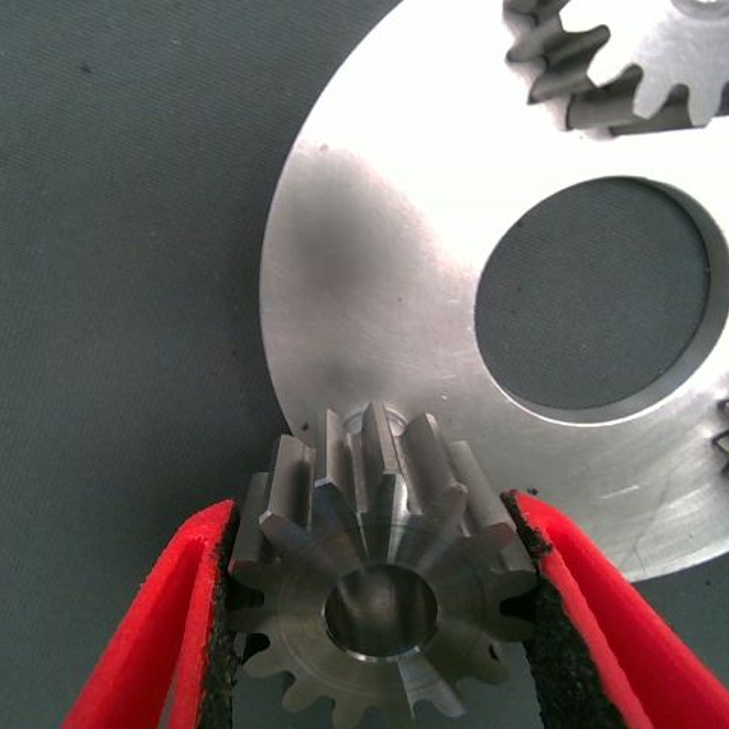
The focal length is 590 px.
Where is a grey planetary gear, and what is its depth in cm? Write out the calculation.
Location: (381, 599)
Edge pixels: (230, 565), (532, 565)
Span in pixels = 532 - 230 = 302 px
Physical span: about 4.0 cm
Distance from the camera = focal length * physical span / span in pixels = 590 * 4.0 / 302 = 7.8 cm
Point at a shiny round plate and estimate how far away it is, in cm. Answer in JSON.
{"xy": [375, 289], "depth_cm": 11.1}
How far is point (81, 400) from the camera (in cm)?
12.8
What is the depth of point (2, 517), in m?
0.137
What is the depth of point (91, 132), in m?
0.110
